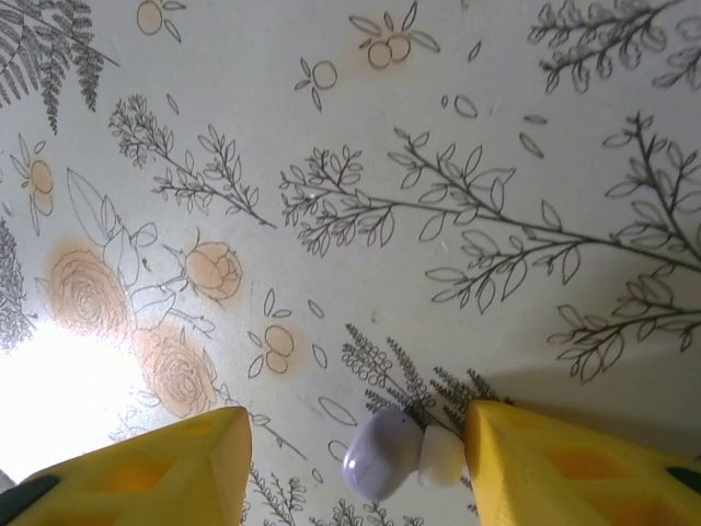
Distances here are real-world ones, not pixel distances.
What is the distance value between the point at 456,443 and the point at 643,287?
5.0 cm

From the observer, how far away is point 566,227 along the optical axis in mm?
78

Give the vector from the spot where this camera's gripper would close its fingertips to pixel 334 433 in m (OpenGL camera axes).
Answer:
(-0.006, -0.008, -0.016)

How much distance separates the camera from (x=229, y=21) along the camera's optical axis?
0.097 m

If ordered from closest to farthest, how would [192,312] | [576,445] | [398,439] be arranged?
[576,445], [398,439], [192,312]

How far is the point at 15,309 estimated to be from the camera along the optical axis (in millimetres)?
159

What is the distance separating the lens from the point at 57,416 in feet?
0.534

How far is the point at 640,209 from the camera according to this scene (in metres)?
0.072

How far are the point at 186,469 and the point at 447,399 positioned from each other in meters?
0.055

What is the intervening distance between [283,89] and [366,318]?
55 millimetres

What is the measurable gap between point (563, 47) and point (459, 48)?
0.058 feet

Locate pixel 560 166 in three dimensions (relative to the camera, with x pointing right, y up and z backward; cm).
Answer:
(3.7, 1.7, -7.6)

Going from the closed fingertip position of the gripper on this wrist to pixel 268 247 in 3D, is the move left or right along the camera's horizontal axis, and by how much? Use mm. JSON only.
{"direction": "left", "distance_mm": 22}

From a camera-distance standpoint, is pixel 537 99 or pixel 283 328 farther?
pixel 283 328

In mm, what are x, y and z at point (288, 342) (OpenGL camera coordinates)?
(-17, -20, -109)

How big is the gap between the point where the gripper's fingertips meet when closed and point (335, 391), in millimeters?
15

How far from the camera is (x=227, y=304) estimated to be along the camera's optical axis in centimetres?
11.5

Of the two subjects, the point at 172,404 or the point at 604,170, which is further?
the point at 172,404

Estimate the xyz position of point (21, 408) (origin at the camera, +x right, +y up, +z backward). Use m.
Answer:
(-0.136, -0.059, -0.173)

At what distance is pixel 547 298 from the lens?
81mm

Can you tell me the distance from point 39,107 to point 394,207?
11.8 cm

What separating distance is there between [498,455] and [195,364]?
88 millimetres

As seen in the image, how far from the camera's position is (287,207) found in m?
0.101

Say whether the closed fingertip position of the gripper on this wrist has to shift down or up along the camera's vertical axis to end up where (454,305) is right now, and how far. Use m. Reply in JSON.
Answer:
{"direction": "up", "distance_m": 0.027}

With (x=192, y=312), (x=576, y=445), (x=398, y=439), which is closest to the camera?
(x=576, y=445)

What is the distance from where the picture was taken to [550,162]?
0.251 ft
